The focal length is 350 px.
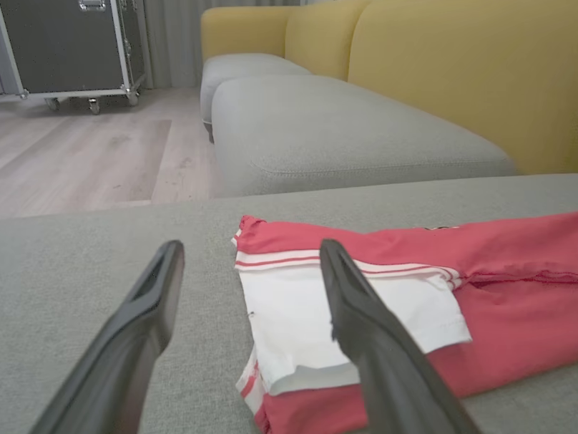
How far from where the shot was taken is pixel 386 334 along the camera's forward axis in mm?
73

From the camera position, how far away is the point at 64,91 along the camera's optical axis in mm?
2161

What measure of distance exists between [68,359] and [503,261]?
310mm

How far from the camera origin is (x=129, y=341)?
6.8 centimetres

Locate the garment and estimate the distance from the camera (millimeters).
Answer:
[542, 286], 266 millimeters

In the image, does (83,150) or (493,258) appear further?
(83,150)

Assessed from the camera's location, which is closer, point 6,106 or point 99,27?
point 99,27

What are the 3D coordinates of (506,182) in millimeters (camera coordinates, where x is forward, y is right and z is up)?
(500, 290, 47)

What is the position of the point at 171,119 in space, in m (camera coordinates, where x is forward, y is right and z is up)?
(2.219, -0.766, 0.639)

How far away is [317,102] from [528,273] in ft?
2.613

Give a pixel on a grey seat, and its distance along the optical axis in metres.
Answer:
(335, 136), 0.710 metres

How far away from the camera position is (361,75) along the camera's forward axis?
4.877ft

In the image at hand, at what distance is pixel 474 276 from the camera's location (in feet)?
0.837

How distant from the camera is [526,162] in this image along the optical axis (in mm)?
764

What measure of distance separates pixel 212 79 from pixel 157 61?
191.1 cm

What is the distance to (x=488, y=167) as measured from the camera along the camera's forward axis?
2.336 ft

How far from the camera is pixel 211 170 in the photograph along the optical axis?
1.501 meters

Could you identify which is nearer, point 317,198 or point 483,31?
point 317,198

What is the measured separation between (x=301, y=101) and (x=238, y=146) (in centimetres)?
30.8
